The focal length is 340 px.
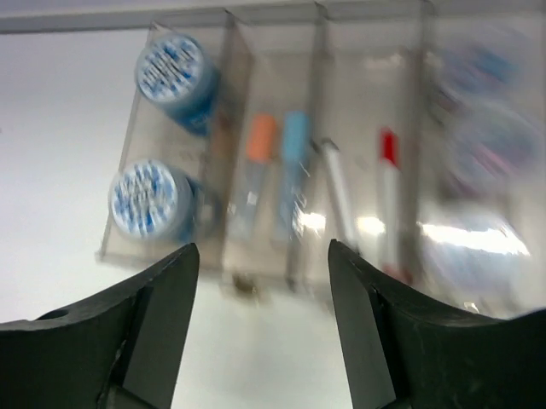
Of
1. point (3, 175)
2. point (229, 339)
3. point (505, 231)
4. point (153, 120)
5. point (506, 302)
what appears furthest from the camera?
point (3, 175)

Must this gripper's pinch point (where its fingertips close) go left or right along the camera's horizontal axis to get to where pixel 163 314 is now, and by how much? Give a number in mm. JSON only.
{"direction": "left", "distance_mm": 29}

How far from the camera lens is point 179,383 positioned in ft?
0.939

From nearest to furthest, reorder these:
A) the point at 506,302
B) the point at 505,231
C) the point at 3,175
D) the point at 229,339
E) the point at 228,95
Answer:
the point at 505,231
the point at 506,302
the point at 229,339
the point at 228,95
the point at 3,175

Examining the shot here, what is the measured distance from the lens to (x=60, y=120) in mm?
379

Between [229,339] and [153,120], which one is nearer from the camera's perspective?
[229,339]

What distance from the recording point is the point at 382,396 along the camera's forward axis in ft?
0.252

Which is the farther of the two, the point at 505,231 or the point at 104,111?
the point at 104,111

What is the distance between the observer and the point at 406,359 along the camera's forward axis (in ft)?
0.200

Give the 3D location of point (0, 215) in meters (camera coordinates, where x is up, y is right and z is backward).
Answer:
(-0.009, -0.306, -0.372)

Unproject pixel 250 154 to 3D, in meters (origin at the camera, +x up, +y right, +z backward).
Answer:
(0.047, -0.022, -0.305)

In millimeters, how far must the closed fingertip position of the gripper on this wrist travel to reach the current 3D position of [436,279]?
126

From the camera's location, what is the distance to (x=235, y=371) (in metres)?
0.277

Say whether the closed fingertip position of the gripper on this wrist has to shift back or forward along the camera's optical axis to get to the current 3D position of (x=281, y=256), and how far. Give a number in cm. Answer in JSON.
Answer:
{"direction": "forward", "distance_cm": 13.6}

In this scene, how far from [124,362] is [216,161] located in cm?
24.9

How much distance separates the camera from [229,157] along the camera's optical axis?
0.311 meters

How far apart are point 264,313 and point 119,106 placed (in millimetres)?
268

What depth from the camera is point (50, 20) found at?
42.9 centimetres

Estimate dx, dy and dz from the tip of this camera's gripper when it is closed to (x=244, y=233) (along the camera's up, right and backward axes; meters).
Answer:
(-0.003, -0.021, -0.146)

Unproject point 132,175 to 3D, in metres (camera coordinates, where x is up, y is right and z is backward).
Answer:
(0.024, -0.107, -0.254)

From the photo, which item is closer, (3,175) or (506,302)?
(506,302)

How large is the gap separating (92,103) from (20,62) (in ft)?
0.447

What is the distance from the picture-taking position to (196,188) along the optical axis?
282mm

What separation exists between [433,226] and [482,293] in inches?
1.93

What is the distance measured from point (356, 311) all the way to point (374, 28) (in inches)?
11.23

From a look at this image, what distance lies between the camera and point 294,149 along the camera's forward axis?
29.2 centimetres

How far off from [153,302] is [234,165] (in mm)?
223
